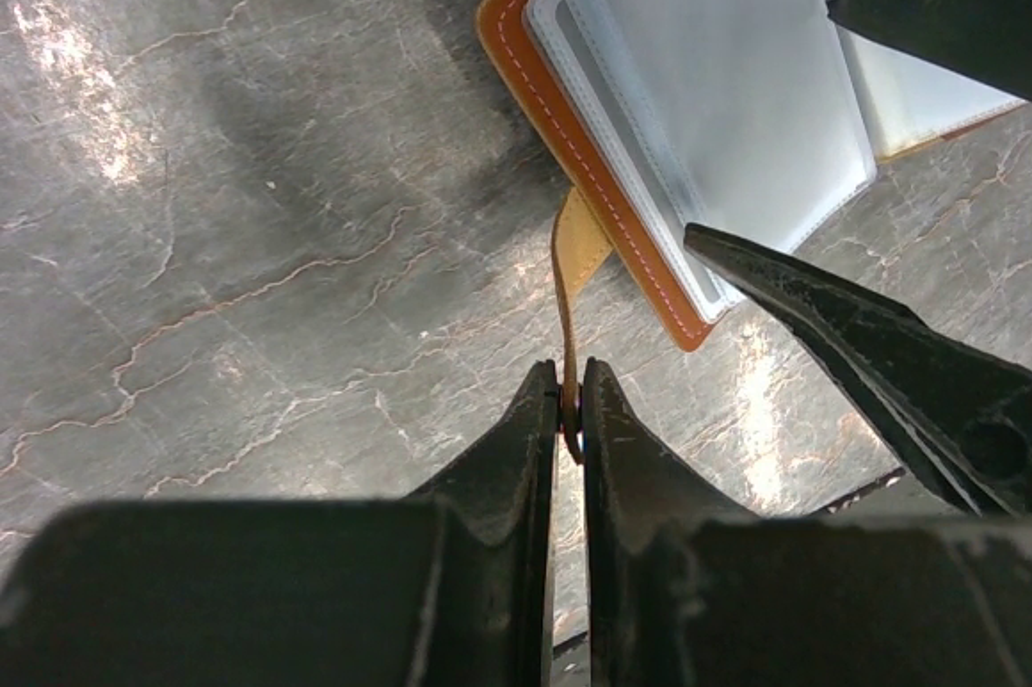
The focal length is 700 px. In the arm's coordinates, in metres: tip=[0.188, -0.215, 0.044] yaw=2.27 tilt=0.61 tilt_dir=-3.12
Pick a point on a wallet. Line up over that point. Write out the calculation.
Wallet: at (666, 45)
Where the gripper would land: (516, 313)
Gap right in the picture ≈ 0.028 m
Gap up in the picture ≈ 0.066 m
Picture right, in the arm's axes = (cos(yaw), sin(yaw)) = (cos(2.27), sin(2.27)) = (-0.644, 0.765)
Picture up, in the arm's axes = (-sin(yaw), cos(yaw)) = (-0.765, -0.644)
Move = gap right × picture right + gap up × picture up = 0.028 × (-0.644, 0.765) + 0.066 × (-0.765, -0.644) = (-0.069, -0.021) m
New position = tip + move = (0.188, -0.215) + (-0.069, -0.021) = (0.119, -0.236) m
Length of the move = √((-0.069)² + (-0.021)²) = 0.072 m
Lined up before moving (within 0.02 m)? 0.072 ≥ 0.02, so no
